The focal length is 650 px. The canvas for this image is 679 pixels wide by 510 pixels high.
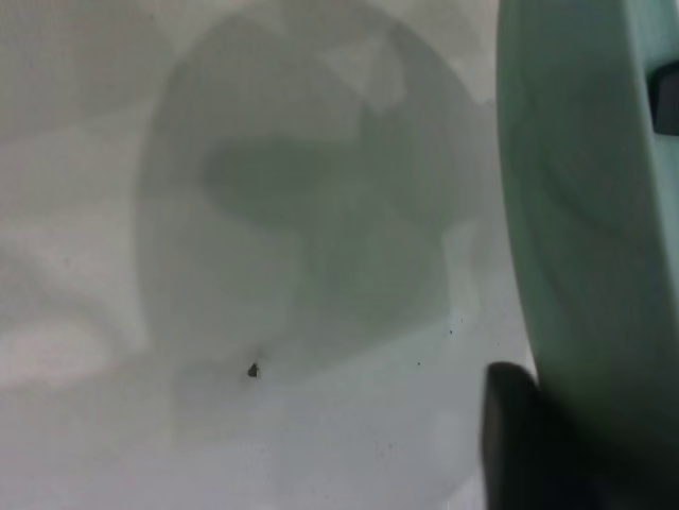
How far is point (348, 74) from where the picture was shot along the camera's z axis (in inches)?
10.06

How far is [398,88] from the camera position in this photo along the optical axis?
0.271 metres

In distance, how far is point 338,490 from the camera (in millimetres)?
240

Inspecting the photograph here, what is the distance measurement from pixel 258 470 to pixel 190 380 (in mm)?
40

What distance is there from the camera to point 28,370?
0.588ft

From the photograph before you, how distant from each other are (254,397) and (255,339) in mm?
20

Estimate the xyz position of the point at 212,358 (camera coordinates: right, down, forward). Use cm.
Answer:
(-4.4, 3.1, 21.3)

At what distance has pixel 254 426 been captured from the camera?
22.1 cm

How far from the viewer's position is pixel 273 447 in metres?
0.225

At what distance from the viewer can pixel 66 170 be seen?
0.189m

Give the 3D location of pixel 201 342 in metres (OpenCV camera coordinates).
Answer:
(-0.047, 0.026, 0.211)

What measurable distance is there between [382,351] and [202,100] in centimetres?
11.6

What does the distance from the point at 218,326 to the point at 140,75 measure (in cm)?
8.3

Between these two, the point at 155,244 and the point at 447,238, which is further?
the point at 447,238

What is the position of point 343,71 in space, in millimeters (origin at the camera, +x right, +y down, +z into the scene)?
(-1, -75, 254)

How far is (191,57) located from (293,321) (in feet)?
0.314

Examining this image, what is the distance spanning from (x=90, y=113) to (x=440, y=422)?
7.10 inches

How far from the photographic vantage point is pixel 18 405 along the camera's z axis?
0.177 meters

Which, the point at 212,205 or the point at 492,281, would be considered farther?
the point at 492,281

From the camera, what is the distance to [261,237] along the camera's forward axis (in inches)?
8.95
